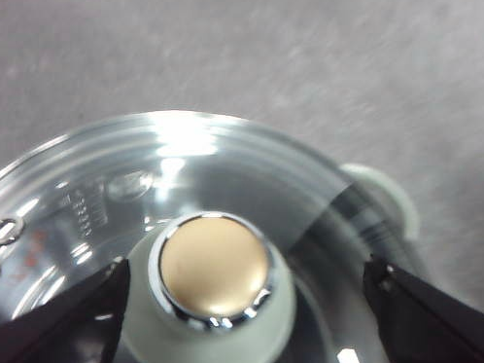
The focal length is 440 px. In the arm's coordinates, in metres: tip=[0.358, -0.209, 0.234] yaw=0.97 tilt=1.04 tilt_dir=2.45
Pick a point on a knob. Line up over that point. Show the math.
Knob: pixel (213, 288)
Spot straight below the gripper: (235, 307)
Offset right in the picture ≈ -0.008 m
Offset up in the picture ≈ 0.007 m
Picture right, in the arm's axes = (cos(yaw), sin(yaw)) = (cos(0.97), sin(0.97)) = (0.565, 0.825)
Picture up, in the arm's axes = (-sin(yaw), cos(yaw)) = (-0.825, 0.565)
Move = offset right × picture right + offset up × picture up = -0.008 × (0.565, 0.825) + 0.007 × (-0.825, 0.565) = (-0.010, -0.003) m
Goal = tip + move = (0.358, -0.209) + (-0.010, -0.003) = (0.348, -0.212) m
Length of the move = √((-0.010)² + (-0.003)²) = 0.010 m
Lined up already (within 0.02 m)? 0.010 < 0.02, so yes
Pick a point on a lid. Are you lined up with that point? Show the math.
Lid: pixel (76, 200)
Spot straight below the gripper: (235, 307)
Offset right in the picture ≈ -0.082 m
Offset up in the picture ≈ 0.084 m
Picture right, in the arm's axes = (cos(yaw), sin(yaw)) = (cos(0.97), sin(0.97)) = (0.565, 0.825)
Picture up, in the arm's axes = (-sin(yaw), cos(yaw)) = (-0.825, 0.565)
Move = offset right × picture right + offset up × picture up = -0.082 × (0.565, 0.825) + 0.084 × (-0.825, 0.565) = (-0.116, -0.020) m
Goal = tip + move = (0.358, -0.209) + (-0.116, -0.020) = (0.242, -0.229) m
Length of the move = √((-0.116)² + (-0.020)²) = 0.118 m
Lined up (within 0.02 m)? 0.118 ≥ 0.02, so no
